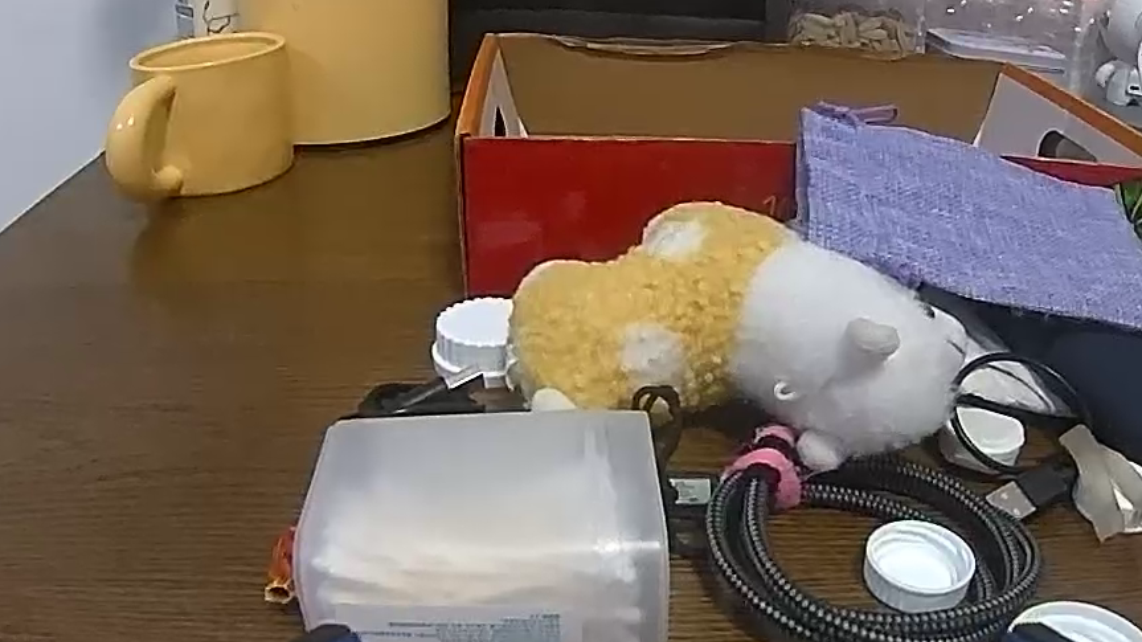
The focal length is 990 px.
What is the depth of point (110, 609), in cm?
23.0
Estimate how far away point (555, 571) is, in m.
0.209
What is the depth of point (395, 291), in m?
0.402
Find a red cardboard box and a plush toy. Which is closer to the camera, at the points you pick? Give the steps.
Red cardboard box: at (641, 152), depth ≈ 36.4 cm
Plush toy: at (723, 302), depth ≈ 29.5 cm
Compare the depths: 29.5 < 36.4
Answer: plush toy
